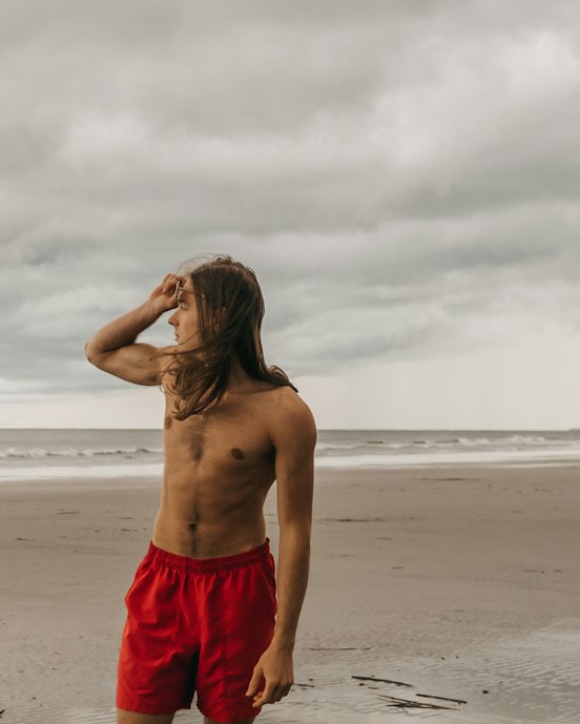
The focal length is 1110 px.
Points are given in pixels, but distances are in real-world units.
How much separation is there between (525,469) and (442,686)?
24.2 metres

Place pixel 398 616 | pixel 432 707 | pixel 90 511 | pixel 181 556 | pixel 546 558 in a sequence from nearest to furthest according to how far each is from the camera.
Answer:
pixel 181 556, pixel 432 707, pixel 398 616, pixel 546 558, pixel 90 511

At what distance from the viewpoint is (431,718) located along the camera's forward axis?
5.33m

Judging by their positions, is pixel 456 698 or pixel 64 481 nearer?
pixel 456 698

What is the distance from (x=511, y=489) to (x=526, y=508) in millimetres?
4338

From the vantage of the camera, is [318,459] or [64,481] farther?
[318,459]

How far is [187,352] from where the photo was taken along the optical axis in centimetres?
322

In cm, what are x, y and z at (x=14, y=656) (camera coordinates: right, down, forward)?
(-164, 175, 650)

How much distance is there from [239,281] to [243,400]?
352 millimetres

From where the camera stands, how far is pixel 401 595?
8.95 m

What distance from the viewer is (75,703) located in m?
5.48

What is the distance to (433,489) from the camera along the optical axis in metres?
21.7

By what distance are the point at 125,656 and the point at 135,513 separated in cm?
1327

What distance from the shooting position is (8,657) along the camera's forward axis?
6.46 meters

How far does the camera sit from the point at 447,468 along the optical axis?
3096cm

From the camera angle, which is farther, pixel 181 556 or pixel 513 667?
pixel 513 667

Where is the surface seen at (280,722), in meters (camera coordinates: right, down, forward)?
(-0.05, 1.71, 5.24)

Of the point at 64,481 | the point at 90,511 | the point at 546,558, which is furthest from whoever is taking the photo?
the point at 64,481

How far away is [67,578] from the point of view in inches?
382

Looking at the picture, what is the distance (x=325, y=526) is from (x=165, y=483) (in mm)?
11374

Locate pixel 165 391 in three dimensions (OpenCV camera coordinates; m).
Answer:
(-0.37, 0.09, 3.30)

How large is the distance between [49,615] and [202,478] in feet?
16.9

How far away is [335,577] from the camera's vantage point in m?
9.87
